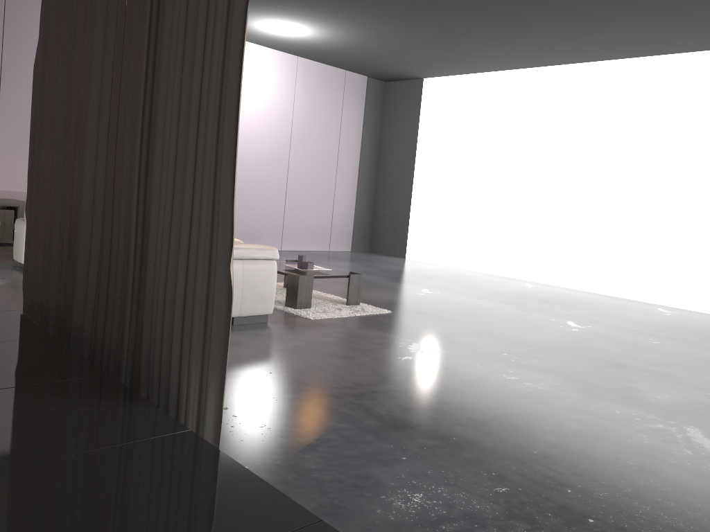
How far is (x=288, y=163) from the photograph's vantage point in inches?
373

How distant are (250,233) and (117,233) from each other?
270 inches

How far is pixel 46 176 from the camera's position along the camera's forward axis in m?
2.91

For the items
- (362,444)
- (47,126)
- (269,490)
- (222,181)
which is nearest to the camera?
(269,490)

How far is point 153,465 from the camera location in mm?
1353

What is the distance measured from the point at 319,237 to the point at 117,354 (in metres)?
7.83

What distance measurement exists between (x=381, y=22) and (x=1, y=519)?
6859 mm

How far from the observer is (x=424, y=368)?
350 centimetres

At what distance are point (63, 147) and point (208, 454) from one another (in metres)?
1.87

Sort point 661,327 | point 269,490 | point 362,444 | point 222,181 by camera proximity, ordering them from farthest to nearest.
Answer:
point 661,327 → point 362,444 → point 222,181 → point 269,490

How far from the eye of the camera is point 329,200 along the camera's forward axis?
10.1 m

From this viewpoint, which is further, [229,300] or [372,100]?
[372,100]

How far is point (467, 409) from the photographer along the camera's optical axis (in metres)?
2.85

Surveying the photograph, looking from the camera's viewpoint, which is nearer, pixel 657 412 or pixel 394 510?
pixel 394 510

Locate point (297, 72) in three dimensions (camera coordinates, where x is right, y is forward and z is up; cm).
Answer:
(-88, 942, 251)

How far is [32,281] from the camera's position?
9.91ft

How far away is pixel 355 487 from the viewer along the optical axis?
77.9 inches

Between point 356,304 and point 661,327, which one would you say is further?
point 661,327

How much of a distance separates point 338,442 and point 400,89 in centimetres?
888

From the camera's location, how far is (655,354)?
4.48 m

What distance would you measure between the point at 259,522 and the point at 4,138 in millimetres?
6922

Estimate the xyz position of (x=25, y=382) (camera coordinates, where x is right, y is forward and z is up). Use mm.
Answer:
(-965, 1797, -429)

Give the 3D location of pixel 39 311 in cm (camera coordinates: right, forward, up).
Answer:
(-151, 294, -36)
